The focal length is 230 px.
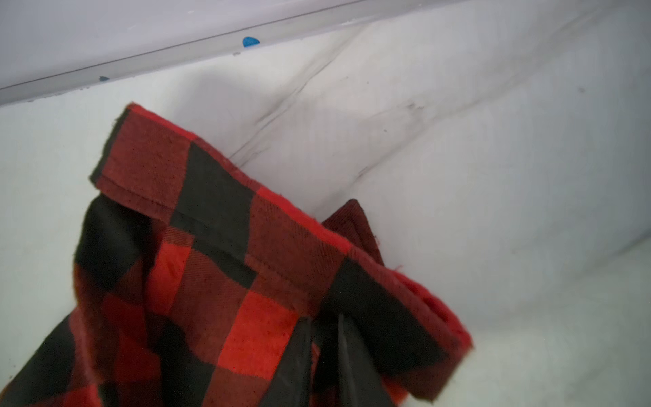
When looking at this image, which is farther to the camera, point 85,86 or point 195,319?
point 85,86

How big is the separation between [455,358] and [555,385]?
68mm

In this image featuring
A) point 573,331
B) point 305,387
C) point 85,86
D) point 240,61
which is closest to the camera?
point 305,387

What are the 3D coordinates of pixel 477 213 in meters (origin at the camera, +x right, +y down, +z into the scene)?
(0.073, 0.007, 0.107)

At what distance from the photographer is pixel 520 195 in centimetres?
10.4

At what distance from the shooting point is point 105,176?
9.5 centimetres

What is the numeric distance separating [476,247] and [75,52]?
29.2 centimetres

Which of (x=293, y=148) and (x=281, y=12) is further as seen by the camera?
(x=281, y=12)

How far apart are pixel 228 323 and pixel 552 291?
0.144m

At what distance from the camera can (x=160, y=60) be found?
0.159m

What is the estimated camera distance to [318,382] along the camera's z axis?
0.084 meters

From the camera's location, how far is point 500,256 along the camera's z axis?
10.4 centimetres

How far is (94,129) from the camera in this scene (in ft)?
0.517

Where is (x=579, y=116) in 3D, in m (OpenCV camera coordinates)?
(0.116, -0.034, 0.103)

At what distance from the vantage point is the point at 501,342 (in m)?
0.100

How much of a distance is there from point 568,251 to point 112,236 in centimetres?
20.0

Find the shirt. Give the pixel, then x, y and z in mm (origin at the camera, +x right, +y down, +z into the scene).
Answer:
[218,282], at (-48, 37, 107)

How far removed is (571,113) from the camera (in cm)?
10.3
